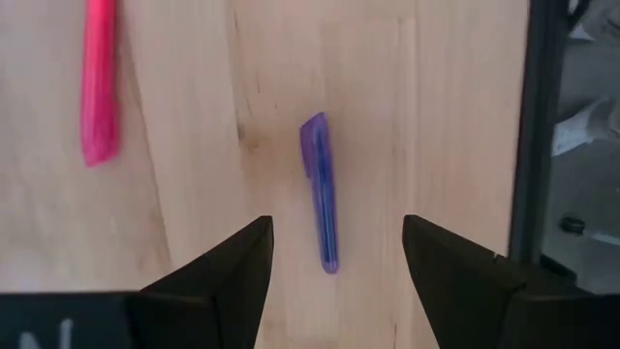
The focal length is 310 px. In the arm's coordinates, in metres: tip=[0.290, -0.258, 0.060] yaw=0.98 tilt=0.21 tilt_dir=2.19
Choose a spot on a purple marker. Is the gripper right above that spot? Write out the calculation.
Purple marker: at (321, 189)
Spot straight below the gripper: (323, 196)
Offset right in the picture ≈ -0.001 m
Offset up in the picture ≈ 0.004 m
Picture right, in the arm's axes = (cos(yaw), sin(yaw)) = (cos(0.98), sin(0.98)) = (0.557, 0.830)
Picture up, in the arm's axes = (-sin(yaw), cos(yaw)) = (-0.830, 0.557)
Move = offset right * picture right + offset up * picture up = -0.001 * (0.557, 0.830) + 0.004 * (-0.830, 0.557) = (-0.004, 0.001) m
Target = tip + move = (0.290, -0.258) + (-0.004, 0.001) = (0.286, -0.257) m
Distance to move = sqrt((-0.004)^2 + 0.001^2) = 0.004 m
Lined up (within 0.02 m)? 0.004 < 0.02, so yes
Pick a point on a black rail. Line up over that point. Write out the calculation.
Black rail: at (542, 146)
Spot straight below the gripper: (323, 196)
Offset right in the picture ≈ 0.122 m
Offset up in the picture ≈ 0.026 m
Picture right, in the arm's axes = (cos(yaw), sin(yaw)) = (cos(0.98), sin(0.98)) = (0.557, 0.830)
Picture up, in the arm's axes = (-sin(yaw), cos(yaw)) = (-0.830, 0.557)
Move = offset right * picture right + offset up * picture up = 0.122 * (0.557, 0.830) + 0.026 * (-0.830, 0.557) = (0.046, 0.116) m
Target = tip + move = (0.290, -0.258) + (0.046, 0.116) = (0.336, -0.142) m
Distance to move = sqrt(0.046^2 + 0.116^2) = 0.125 m
Lined up to begin with (within 0.02 m)? 0.125 >= 0.02, so no
